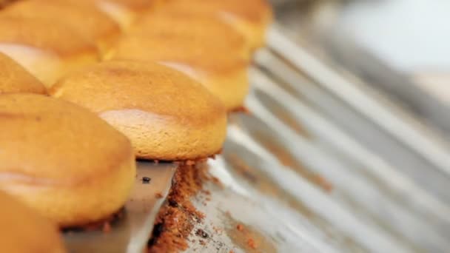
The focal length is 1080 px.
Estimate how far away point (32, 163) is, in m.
0.353
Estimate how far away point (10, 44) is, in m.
0.470
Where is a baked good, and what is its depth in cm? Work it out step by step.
Pixel: (150, 108)
Edges: (67, 75), (224, 136)
Size in pixels = √((224 - 67)² + (136 - 75)²) = 168 px
Actual size ≈ 6.8 cm
Depth = focal length × actual size / size in pixels = 1080 × 6.8 / 168 = 43.7 cm
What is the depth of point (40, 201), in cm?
35.4
